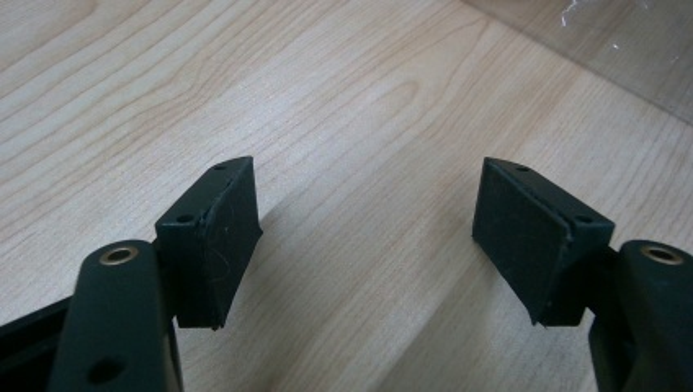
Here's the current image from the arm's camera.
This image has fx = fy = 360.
From the camera, how far is pixel (72, 211)?
=> Around 10.6 centimeters.
Check whether the distance from the camera to pixel (486, 330) is below 4 centimeters.
=> No.
what is distance of pixel (268, 75) to the camera
=> Around 13.0 centimeters.
From the camera's viewpoint, is pixel (353, 62) closer in than pixel (478, 280)?
=> No.
